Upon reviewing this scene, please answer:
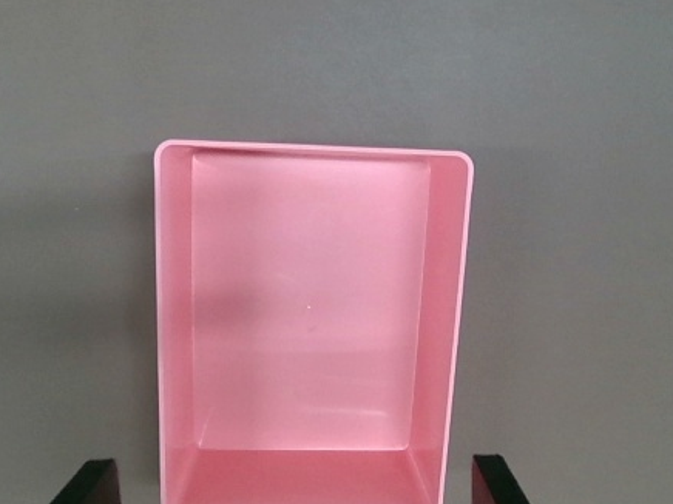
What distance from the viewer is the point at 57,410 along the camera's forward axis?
1.897ft

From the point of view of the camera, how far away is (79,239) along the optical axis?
1.790 ft

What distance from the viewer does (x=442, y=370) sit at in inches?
20.25

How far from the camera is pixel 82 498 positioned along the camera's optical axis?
13.0 centimetres

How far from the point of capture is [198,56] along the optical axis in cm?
52.0

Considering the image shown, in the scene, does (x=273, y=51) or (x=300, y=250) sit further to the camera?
(x=300, y=250)

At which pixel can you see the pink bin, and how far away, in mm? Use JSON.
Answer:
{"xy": [309, 324], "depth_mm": 578}

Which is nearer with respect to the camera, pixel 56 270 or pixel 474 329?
pixel 56 270

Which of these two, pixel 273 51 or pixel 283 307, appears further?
pixel 283 307

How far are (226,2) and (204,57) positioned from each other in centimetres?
5.1

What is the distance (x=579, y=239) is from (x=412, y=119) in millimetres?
201

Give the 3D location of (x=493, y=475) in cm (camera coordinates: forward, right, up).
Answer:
(13.6, 3.6, -5.1)

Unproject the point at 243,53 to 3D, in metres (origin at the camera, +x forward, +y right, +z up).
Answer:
(0.522, -0.082, 0.175)

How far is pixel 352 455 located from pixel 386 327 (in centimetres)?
13.8

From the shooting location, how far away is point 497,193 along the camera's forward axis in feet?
1.844

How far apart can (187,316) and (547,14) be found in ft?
1.397

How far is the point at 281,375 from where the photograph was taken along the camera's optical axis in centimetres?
58.8

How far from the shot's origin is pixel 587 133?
55.6 centimetres
